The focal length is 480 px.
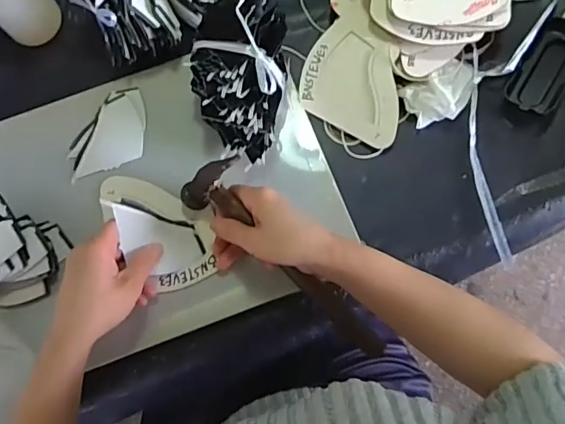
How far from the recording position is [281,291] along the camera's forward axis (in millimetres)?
465

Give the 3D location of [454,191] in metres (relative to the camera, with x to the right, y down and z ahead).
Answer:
(0.183, -0.022, 0.509)

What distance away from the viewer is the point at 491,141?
51.1 cm

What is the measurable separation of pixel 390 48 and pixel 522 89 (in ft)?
0.50

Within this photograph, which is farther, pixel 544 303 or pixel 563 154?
pixel 544 303

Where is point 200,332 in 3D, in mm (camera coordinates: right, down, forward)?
(-82, 120, 476)

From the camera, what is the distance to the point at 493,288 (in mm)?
1177

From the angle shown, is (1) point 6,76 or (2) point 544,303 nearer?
(1) point 6,76

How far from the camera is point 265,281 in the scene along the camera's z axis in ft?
1.53

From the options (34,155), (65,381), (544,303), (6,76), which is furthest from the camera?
(544,303)

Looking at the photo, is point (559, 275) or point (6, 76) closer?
point (6, 76)

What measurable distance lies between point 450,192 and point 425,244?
2.51 inches

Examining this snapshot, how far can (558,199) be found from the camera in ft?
1.63

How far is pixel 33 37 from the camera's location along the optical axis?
21.25 inches

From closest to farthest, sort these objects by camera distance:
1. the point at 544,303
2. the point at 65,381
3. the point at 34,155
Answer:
the point at 65,381 < the point at 34,155 < the point at 544,303

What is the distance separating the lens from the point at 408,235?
500 millimetres

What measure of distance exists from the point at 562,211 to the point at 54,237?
0.53m

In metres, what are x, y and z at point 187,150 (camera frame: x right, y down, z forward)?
(-0.101, -0.066, 0.507)

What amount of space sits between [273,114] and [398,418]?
296 millimetres

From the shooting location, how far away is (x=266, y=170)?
498mm

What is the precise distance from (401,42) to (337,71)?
75 mm

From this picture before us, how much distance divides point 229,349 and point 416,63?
0.36 meters

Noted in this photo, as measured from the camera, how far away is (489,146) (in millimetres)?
510
